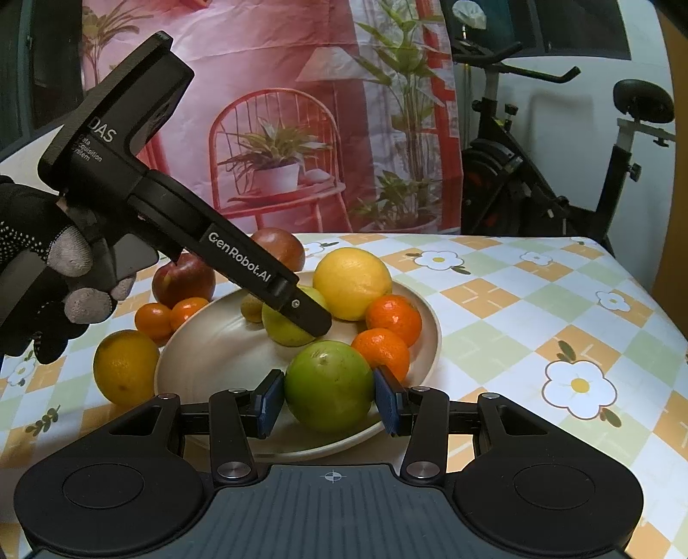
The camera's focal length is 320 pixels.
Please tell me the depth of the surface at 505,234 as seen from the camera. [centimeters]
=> 110.7 cm
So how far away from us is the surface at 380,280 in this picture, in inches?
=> 9.0 in
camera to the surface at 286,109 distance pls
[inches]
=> 32.5 in
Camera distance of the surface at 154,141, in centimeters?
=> 72.8 cm
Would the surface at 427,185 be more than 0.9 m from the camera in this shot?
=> yes
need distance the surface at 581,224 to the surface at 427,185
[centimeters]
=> 57.8 cm
